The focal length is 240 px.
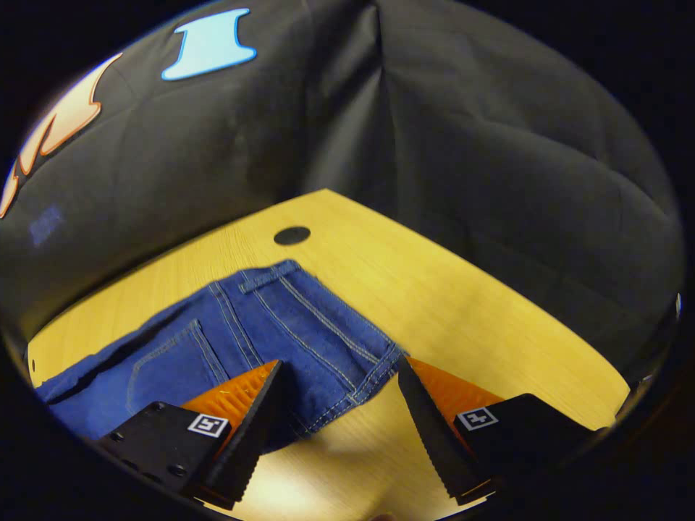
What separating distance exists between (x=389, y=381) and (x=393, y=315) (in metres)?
0.075

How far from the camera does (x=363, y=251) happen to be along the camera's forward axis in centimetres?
30.3

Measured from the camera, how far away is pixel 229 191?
0.360 meters

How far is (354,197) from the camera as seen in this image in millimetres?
573

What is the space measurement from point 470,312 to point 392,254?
0.130 metres

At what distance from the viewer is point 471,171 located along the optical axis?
47.0 cm

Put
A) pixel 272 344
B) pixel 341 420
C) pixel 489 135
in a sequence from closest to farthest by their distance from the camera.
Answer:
1. pixel 341 420
2. pixel 272 344
3. pixel 489 135

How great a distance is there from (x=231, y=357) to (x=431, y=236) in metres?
0.646

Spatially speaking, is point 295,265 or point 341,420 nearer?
point 341,420

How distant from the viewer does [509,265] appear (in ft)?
1.794

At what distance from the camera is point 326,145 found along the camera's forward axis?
17.87 inches

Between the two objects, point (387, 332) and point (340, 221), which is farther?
point (340, 221)

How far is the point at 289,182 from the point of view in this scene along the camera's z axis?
1.458 ft

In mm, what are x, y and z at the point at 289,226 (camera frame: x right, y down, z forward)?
(-96, -63, 370)

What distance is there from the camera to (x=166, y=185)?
0.269 m

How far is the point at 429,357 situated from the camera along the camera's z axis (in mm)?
171

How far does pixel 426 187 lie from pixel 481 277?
42.6cm

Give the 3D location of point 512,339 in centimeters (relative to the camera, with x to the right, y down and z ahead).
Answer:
(16.5, 8.7, 17.4)

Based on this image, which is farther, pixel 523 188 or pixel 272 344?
pixel 523 188

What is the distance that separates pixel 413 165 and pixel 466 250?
12.42 inches

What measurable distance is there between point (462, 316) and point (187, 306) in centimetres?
30.3

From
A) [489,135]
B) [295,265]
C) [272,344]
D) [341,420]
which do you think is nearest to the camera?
[341,420]

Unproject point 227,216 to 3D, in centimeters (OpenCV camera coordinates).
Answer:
(-22.5, -9.5, 38.7)
